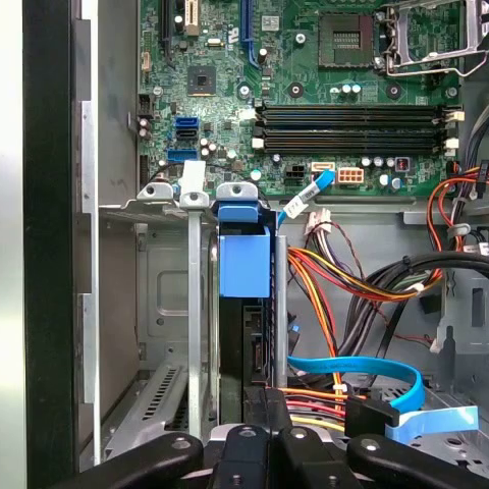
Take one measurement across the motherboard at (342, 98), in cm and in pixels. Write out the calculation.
Physical size ≈ 24.5 cm
Edges: (139, 98), (458, 98)
Apparent size = 458 - 139 = 319 px
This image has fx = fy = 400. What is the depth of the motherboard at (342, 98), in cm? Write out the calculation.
Depth = focal length * physical size / apparent size = 400 * 24.5 / 319 = 30.7 cm
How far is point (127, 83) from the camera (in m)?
0.287
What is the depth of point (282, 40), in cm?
30.8
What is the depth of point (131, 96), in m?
0.298
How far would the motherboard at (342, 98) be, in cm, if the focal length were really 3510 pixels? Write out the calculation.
Depth = focal length * physical size / apparent size = 3510 * 24.5 / 319 = 269.6 cm
